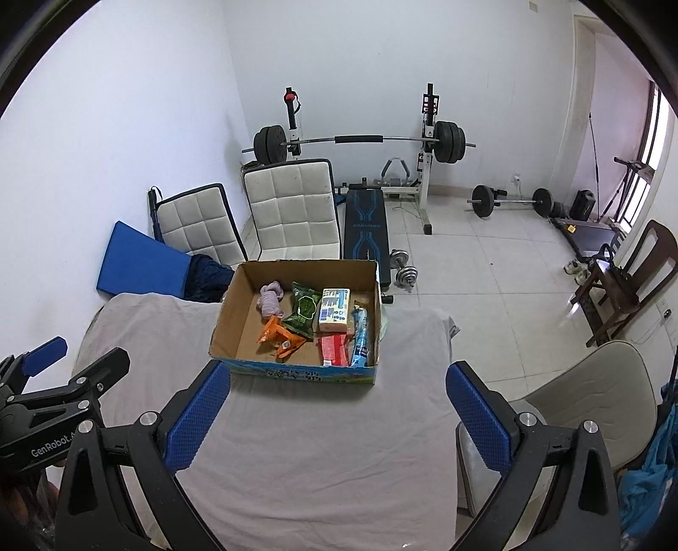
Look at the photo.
Does the camera see pixel x=345, y=129 at a greater distance than pixel x=196, y=477?
[A] No [B] Yes
B
Does the camera see pixel x=204, y=291 at a greater distance than pixel x=380, y=463?
[A] Yes [B] No
A
Does the camera see pixel x=552, y=226 at a greater distance than pixel x=337, y=101?
[A] Yes [B] No
A
